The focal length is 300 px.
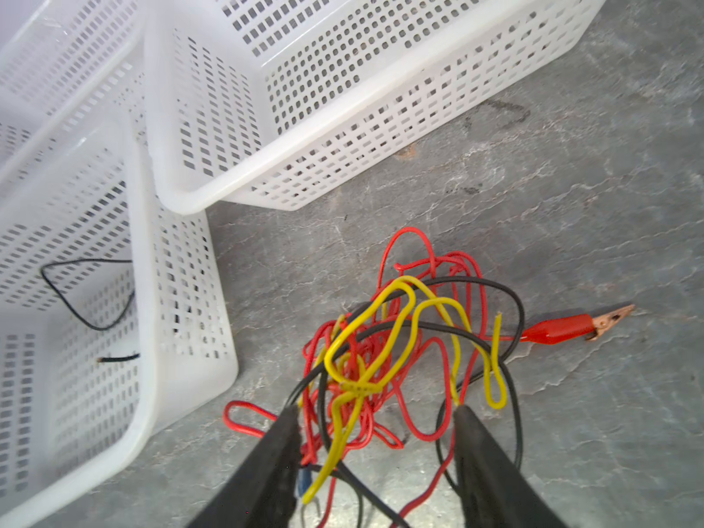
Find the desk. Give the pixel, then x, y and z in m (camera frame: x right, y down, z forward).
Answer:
[590,229], at (0.159, -0.022, 0.183)

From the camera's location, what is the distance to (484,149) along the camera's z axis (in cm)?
22.5

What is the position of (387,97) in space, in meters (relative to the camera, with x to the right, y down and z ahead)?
(0.022, -0.093, 0.172)

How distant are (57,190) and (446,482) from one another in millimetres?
412

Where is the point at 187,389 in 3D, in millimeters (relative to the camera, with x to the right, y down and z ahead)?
(-109, 79, 212)

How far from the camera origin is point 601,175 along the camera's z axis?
18.6 centimetres

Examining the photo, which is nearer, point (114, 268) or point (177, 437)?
point (177, 437)

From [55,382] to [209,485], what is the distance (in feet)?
0.860

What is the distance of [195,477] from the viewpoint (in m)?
0.275

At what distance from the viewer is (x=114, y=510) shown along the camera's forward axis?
30.7 cm

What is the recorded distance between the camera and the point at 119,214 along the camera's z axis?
1.114ft

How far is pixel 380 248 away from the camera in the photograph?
0.245 metres

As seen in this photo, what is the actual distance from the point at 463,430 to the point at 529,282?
0.476ft

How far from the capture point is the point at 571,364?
173mm

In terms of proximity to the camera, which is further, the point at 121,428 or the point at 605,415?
the point at 121,428

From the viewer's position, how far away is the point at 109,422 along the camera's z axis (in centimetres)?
32.9

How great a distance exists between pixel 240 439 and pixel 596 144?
1.147 ft

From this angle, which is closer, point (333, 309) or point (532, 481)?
point (532, 481)
